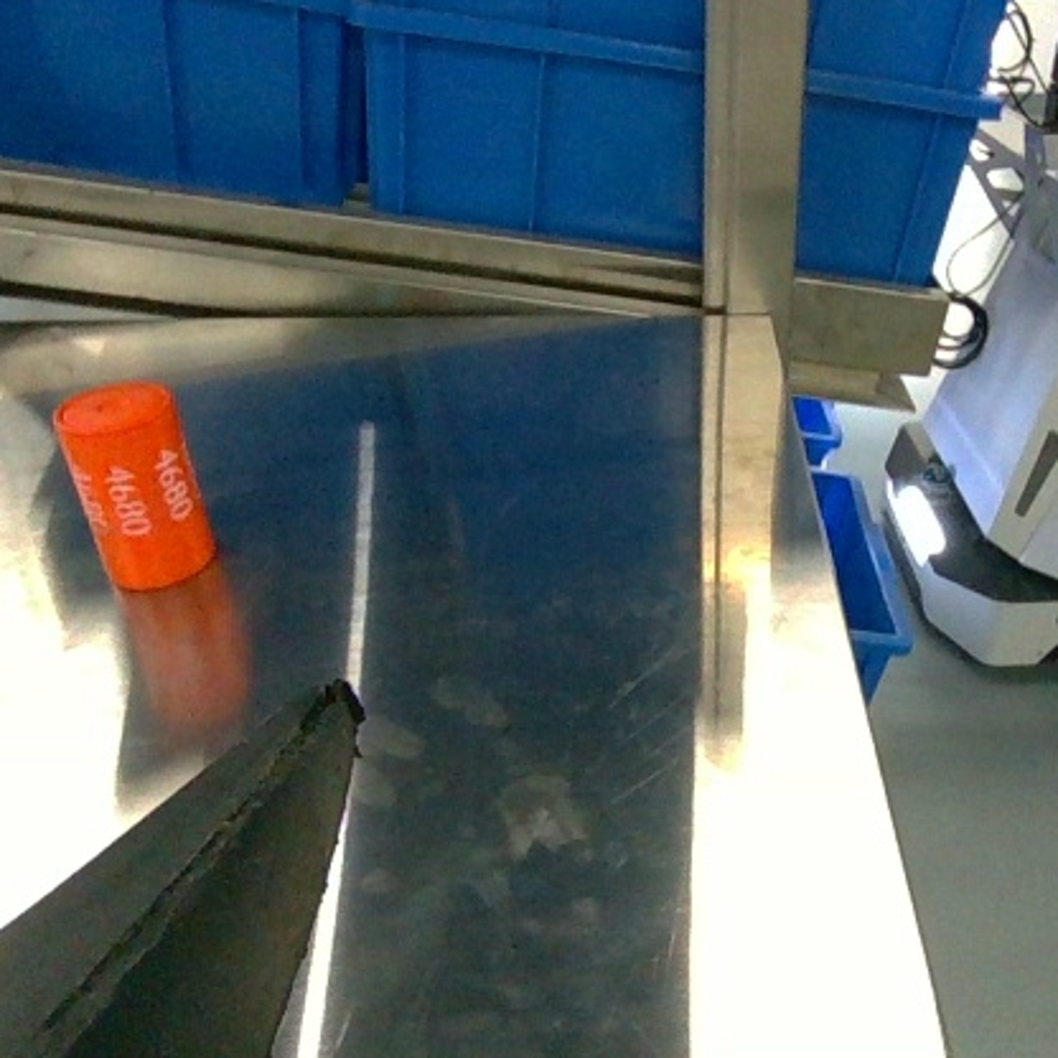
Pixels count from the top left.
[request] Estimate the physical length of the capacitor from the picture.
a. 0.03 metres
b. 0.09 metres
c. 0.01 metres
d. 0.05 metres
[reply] b.
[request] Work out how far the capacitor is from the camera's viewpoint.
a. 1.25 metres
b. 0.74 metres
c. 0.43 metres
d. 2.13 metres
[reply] c.
